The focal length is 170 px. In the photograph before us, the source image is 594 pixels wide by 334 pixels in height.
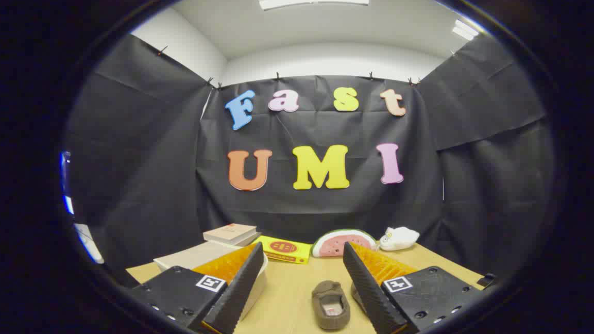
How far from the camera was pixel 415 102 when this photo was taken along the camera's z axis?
1064 millimetres

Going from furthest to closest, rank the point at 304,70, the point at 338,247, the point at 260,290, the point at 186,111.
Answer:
the point at 304,70, the point at 186,111, the point at 338,247, the point at 260,290

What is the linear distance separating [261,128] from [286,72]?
798 mm

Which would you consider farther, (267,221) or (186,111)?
(186,111)

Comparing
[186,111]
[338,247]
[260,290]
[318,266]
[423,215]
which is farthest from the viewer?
[186,111]

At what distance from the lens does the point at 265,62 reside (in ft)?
5.161

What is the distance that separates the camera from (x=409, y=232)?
22.66 inches

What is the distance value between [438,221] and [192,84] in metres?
2.532

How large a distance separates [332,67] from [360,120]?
31.69 inches

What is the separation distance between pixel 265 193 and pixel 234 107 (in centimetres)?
91.3

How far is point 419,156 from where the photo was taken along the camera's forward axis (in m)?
0.961

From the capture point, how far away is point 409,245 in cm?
54.3

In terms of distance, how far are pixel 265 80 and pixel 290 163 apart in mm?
987

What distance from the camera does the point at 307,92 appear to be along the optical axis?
122.7 cm

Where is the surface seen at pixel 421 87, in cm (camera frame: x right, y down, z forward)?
(114.5, -87.4, 104.3)

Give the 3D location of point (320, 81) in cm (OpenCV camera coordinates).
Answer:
(18.3, -85.0, 124.2)

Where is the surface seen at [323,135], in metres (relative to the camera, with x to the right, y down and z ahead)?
(0.175, -0.243, 1.099)

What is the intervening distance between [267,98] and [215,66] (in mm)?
1473

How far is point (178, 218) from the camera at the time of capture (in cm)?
86.9

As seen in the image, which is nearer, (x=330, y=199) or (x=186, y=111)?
(x=330, y=199)

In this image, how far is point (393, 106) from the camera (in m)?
1.095

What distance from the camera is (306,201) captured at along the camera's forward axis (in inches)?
39.63

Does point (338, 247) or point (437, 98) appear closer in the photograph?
point (338, 247)
